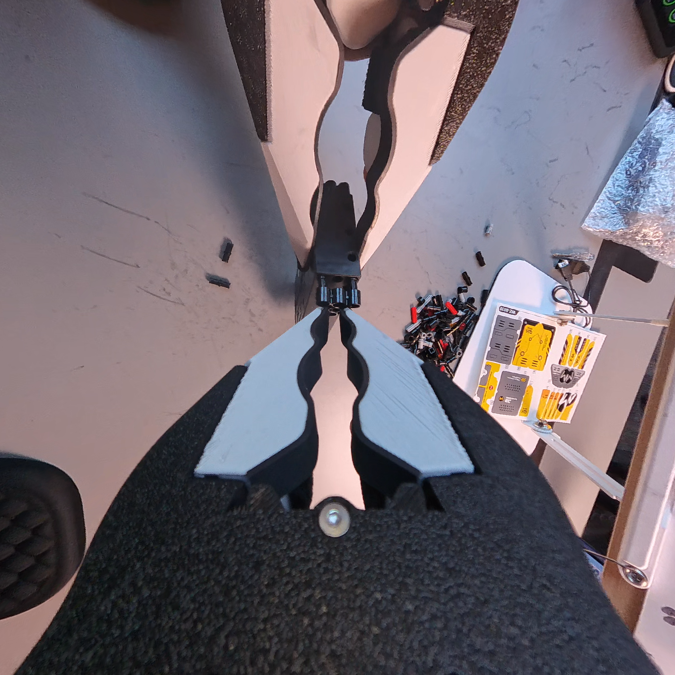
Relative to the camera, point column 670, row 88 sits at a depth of 33 centimeters.
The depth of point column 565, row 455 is 29 centimeters.
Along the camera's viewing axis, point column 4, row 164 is 19 centimeters out.
